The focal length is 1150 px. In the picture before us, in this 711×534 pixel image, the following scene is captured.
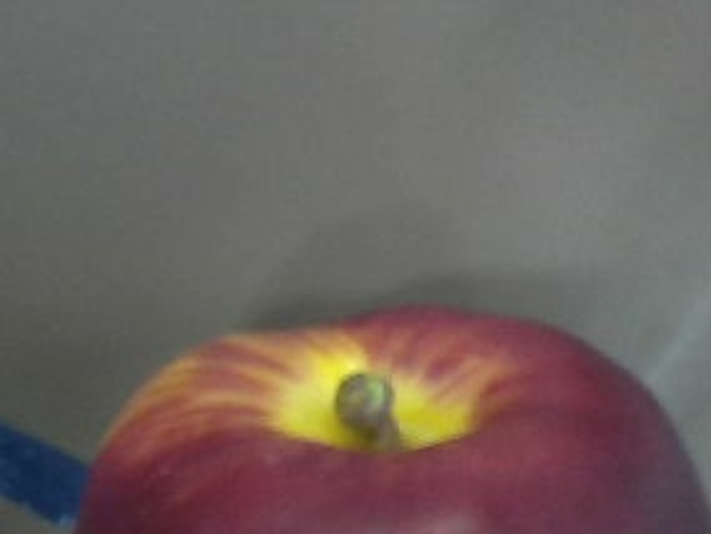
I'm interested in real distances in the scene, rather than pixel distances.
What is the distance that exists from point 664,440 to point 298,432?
2.27 inches

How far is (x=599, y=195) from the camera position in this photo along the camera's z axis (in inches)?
7.13

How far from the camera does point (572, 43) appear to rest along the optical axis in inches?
6.84

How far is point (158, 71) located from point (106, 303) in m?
0.04

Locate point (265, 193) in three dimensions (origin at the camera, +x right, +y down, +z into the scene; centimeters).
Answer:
(-1.4, -1.1, 17.8)

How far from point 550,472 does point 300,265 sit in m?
0.05

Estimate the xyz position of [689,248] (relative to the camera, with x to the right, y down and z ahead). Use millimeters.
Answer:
(53, -3, 183)

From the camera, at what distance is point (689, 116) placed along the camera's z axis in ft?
0.58

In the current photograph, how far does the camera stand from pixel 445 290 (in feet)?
0.61

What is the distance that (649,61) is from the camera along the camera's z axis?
17.5 centimetres

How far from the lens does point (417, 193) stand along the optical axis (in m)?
0.18

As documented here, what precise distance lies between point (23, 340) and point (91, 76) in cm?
4.2

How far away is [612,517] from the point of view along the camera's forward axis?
0.16 meters

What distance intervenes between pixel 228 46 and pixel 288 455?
2.39 inches

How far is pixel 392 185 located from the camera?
17.9 centimetres

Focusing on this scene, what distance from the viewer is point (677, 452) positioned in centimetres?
17.7

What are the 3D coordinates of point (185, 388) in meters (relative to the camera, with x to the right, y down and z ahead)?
(-0.024, 0.017, 0.165)
